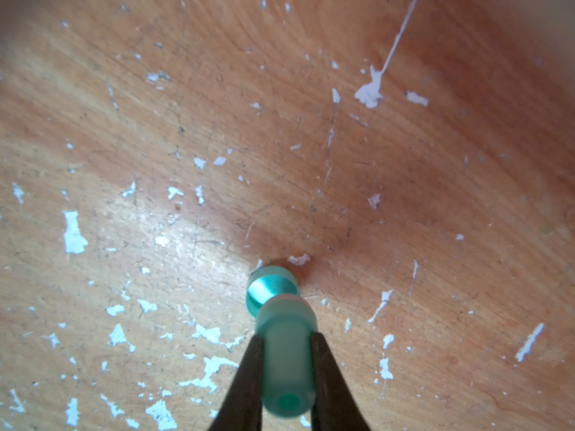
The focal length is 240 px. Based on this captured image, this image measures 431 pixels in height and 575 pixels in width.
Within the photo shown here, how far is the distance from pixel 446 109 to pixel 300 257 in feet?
0.292

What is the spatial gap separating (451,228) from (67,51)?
176mm

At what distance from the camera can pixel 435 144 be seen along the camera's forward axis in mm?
107

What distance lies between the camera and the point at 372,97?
9.9 cm

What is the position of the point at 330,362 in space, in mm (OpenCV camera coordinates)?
(14, 44, 78)

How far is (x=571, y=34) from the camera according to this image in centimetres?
9.6

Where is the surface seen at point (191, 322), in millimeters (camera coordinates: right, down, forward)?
(-50, 51, 126)

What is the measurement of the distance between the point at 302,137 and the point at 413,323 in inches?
4.51

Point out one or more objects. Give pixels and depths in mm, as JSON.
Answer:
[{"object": "darker cap", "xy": [272, 290], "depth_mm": 115}]

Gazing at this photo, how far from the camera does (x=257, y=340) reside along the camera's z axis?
89 millimetres

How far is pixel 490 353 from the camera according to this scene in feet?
0.490

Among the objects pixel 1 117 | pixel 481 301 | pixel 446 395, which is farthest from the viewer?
pixel 446 395

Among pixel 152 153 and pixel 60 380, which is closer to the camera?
pixel 152 153

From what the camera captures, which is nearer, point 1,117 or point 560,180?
point 1,117

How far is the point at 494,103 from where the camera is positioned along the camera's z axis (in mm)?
103

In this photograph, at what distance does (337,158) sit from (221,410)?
3.57 inches

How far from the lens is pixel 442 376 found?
0.500 feet

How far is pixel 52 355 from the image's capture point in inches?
5.00
